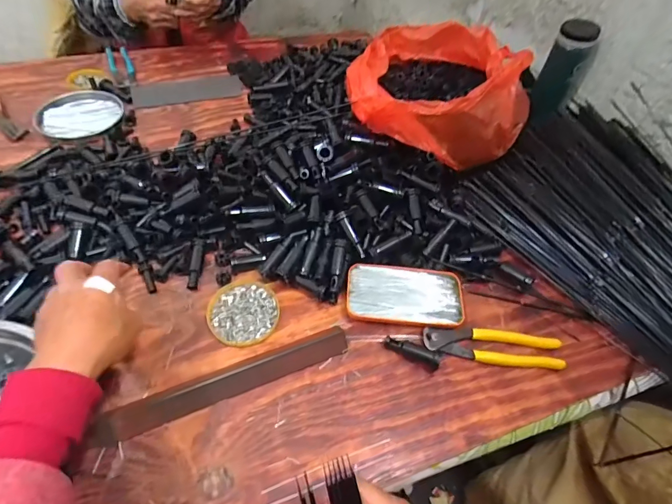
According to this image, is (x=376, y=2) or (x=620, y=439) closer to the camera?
(x=620, y=439)

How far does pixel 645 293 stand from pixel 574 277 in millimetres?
86

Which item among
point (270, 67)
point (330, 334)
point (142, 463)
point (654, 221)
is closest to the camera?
point (142, 463)

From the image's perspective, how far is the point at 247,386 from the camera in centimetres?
43.6

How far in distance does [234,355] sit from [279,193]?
0.731 ft

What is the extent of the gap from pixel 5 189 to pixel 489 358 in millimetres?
705

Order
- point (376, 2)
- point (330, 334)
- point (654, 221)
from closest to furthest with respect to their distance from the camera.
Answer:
1. point (330, 334)
2. point (654, 221)
3. point (376, 2)

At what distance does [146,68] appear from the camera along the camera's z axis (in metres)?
0.81

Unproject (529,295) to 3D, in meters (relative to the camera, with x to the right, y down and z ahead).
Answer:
(0.260, 0.058, 0.533)

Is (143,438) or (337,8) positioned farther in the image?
(337,8)

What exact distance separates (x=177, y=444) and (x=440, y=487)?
0.90m

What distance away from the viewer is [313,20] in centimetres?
175.6

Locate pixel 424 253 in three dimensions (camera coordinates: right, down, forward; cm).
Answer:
(12.0, 0.2, 53.9)

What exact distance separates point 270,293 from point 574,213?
0.45 meters

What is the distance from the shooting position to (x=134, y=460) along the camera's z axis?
0.39 m

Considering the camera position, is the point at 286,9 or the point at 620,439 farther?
the point at 286,9

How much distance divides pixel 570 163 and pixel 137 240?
2.087 feet

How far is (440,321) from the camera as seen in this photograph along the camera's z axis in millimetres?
486

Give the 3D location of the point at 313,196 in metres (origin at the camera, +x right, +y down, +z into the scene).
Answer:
(-0.031, -0.078, 0.552)

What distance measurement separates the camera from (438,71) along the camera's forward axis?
0.71 m

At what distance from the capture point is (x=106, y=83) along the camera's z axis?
2.434ft

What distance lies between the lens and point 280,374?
445mm

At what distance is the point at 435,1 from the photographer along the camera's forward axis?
1.08m
